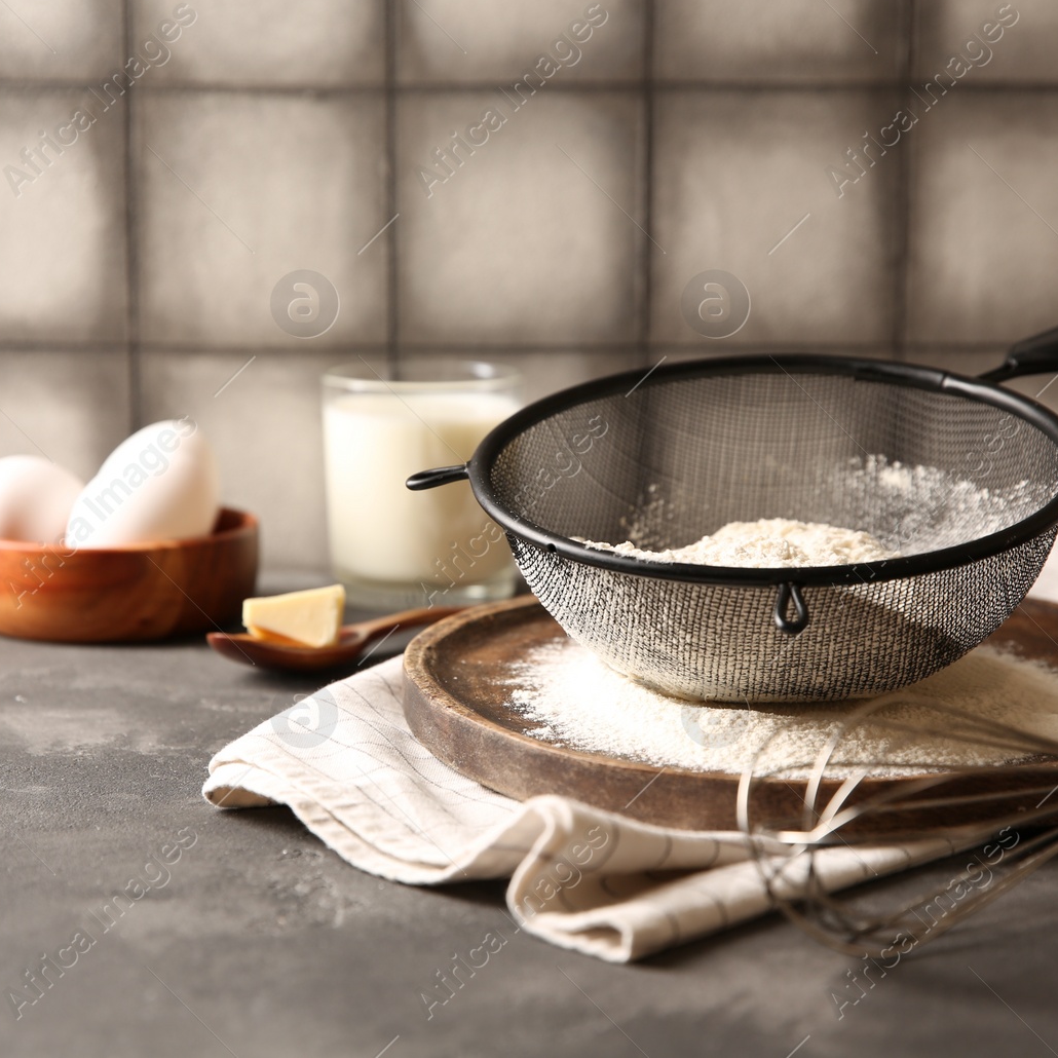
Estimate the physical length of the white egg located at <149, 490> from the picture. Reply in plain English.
About 6.0 centimeters.
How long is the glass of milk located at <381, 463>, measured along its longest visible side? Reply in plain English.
About 9.0 centimeters.
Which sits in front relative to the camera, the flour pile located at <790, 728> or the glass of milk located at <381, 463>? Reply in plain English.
It looks like the flour pile is nearer.
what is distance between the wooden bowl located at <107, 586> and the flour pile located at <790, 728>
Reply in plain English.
26.0 centimeters or so.
